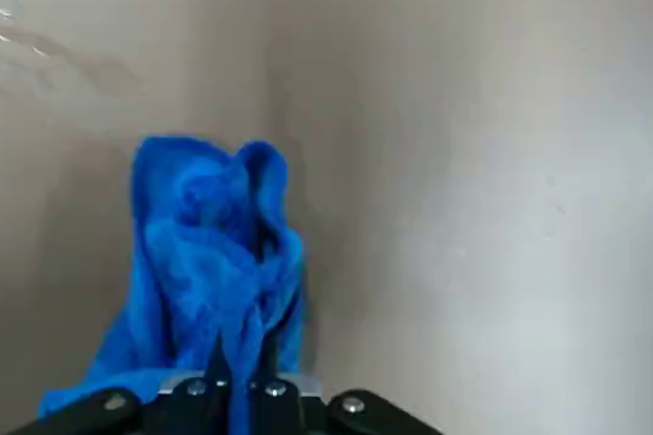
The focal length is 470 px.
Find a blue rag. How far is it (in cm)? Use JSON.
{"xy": [218, 261], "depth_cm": 14.3}
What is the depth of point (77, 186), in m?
0.18
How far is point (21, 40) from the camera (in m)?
0.17
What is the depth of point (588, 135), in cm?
25.6
